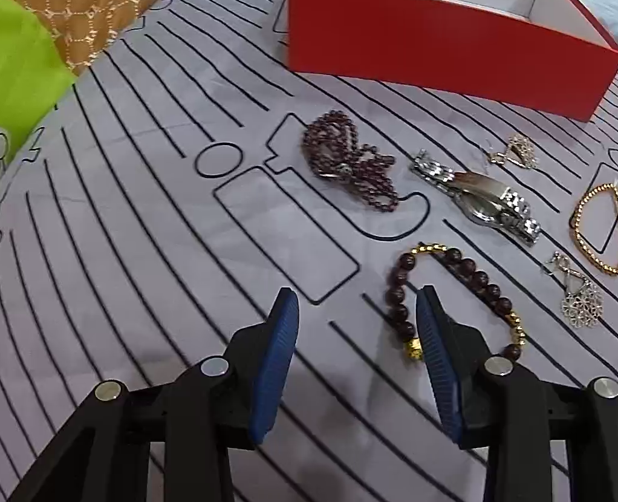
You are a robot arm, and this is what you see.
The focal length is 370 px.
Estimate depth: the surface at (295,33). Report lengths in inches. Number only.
7.9
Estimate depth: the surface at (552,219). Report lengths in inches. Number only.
6.7
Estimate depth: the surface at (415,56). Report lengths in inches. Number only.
7.9
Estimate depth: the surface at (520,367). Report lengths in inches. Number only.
2.9
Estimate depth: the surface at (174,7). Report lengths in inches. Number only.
11.2
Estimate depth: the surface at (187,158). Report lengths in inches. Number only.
7.5
